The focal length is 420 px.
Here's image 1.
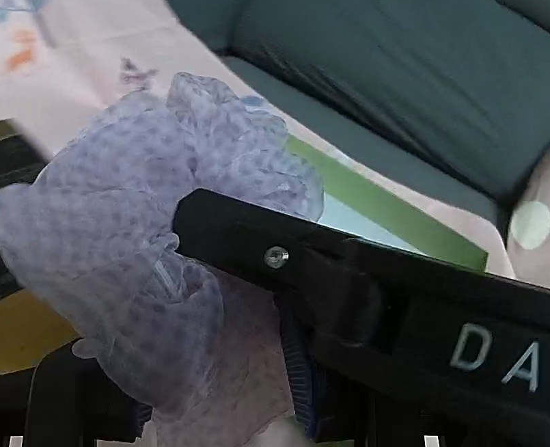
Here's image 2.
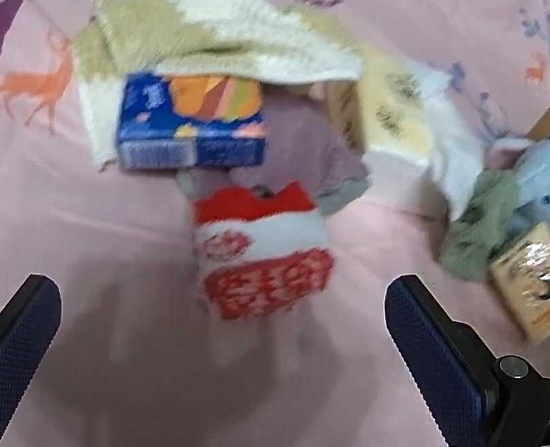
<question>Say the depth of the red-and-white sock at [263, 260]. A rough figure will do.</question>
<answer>0.17 metres</answer>
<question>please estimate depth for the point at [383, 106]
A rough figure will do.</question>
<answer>0.25 metres</answer>
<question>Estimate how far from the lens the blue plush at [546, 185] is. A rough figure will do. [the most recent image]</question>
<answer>0.25 metres</answer>
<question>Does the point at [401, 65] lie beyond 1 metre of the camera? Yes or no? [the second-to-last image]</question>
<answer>No</answer>
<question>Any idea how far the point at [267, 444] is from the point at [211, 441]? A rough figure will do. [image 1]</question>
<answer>0.14 metres</answer>
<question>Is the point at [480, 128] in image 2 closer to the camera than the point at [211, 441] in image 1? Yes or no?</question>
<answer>No</answer>
